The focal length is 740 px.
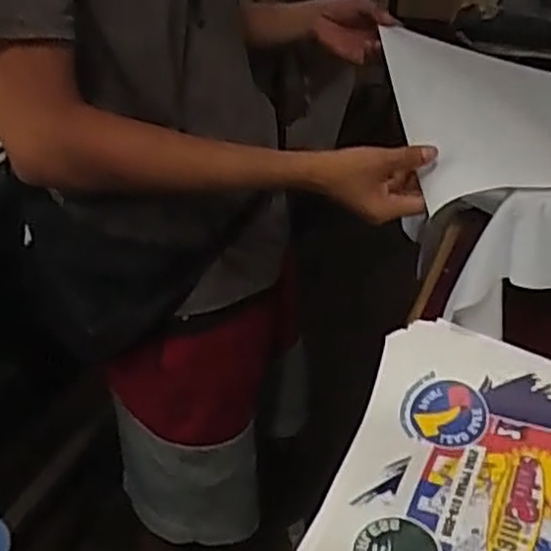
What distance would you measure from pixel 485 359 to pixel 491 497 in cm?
15.0

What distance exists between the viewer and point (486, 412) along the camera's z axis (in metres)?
0.708

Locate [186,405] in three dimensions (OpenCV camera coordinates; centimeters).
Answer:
(-10.4, 15.5, 89.9)

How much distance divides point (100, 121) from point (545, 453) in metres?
0.506

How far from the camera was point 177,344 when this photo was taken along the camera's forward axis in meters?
0.875

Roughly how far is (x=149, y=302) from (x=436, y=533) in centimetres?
40.0

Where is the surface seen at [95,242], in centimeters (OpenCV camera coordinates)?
(-19.4, -3.6, 84.5)

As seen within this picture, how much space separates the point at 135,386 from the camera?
90.0 centimetres

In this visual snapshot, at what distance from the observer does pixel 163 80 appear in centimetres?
72.5

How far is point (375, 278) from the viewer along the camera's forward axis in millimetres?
1542

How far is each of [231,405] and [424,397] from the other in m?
0.285

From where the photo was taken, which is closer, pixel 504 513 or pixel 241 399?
pixel 504 513

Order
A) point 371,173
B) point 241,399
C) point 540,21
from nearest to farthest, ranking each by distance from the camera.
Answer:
point 371,173 → point 241,399 → point 540,21

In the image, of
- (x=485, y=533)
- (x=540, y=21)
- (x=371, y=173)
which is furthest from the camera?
(x=540, y=21)

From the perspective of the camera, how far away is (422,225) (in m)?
1.128

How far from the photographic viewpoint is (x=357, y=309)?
1572 millimetres

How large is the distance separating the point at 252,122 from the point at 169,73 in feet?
0.602

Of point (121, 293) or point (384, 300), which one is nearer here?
point (121, 293)

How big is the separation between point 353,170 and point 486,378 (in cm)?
24.7

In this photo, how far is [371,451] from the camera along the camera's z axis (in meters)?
0.685

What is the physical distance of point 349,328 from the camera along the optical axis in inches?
62.20

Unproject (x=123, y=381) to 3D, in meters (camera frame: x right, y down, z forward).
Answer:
(-0.176, 0.126, 0.902)

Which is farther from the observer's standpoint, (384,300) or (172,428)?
(384,300)
